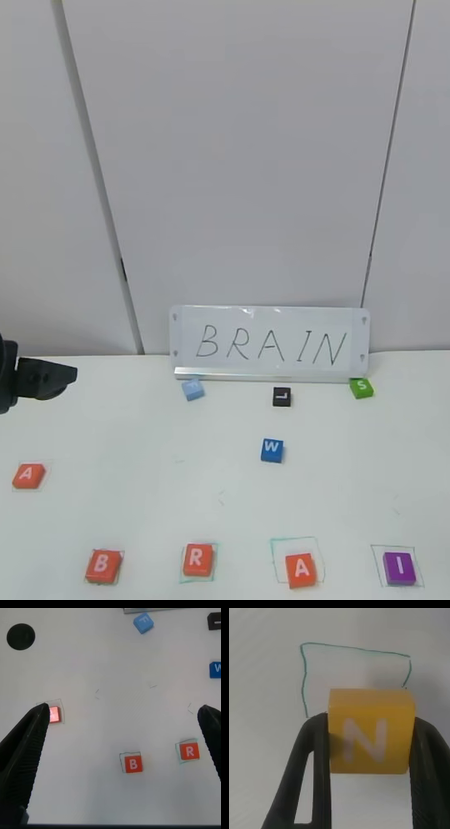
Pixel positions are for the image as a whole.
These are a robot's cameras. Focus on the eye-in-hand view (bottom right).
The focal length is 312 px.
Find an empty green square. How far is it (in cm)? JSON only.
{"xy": [355, 656], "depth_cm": 14.0}
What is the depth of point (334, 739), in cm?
11.3
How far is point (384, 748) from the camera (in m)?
0.114
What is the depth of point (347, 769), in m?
0.120
